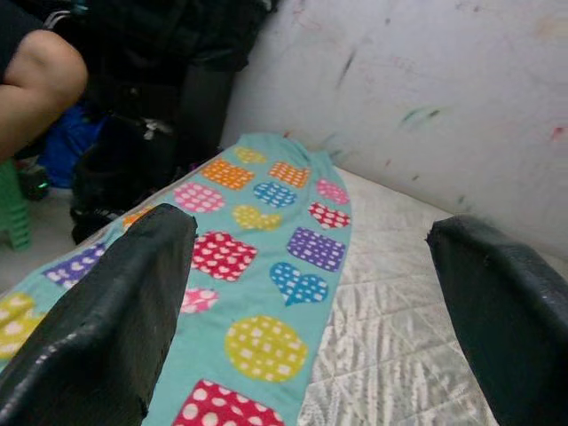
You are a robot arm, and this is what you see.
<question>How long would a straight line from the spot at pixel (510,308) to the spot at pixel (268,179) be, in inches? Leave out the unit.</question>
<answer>38.7</answer>
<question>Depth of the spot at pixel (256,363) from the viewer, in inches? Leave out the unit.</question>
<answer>21.0</answer>
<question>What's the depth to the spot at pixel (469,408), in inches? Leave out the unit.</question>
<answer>23.0</answer>
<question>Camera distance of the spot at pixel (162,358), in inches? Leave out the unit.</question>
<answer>3.2</answer>
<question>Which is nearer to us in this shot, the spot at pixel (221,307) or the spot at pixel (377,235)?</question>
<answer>spot at pixel (221,307)</answer>
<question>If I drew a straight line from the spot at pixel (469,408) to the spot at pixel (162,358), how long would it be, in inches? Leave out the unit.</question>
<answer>26.2</answer>
